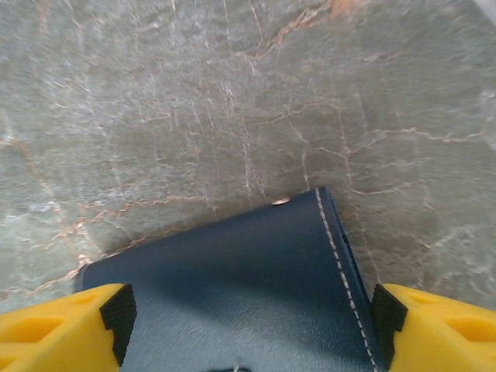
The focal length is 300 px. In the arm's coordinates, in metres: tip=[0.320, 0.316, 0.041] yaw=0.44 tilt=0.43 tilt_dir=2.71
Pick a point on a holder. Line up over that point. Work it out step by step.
Holder: pixel (248, 264)
Spot straight below the gripper: (259, 285)
Gap right in the picture ~ -0.004 m
Gap up in the picture ~ 0.006 m
Picture right, in the arm's axes = (cos(yaw), sin(yaw)) = (cos(0.44), sin(0.44)) = (0.905, 0.426)
Picture up, in the arm's axes = (-sin(yaw), cos(yaw)) = (-0.426, 0.905)
Move = gap right * picture right + gap up * picture up = -0.004 * (0.905, 0.426) + 0.006 * (-0.426, 0.905) = (-0.006, 0.004) m
Target = tip + move = (0.320, 0.316) + (-0.006, 0.004) = (0.314, 0.320) m
Length of the move = sqrt((-0.006)**2 + 0.004**2) = 0.007 m
Lined up before the move (within 0.02 m)? 0.007 < 0.02, so yes
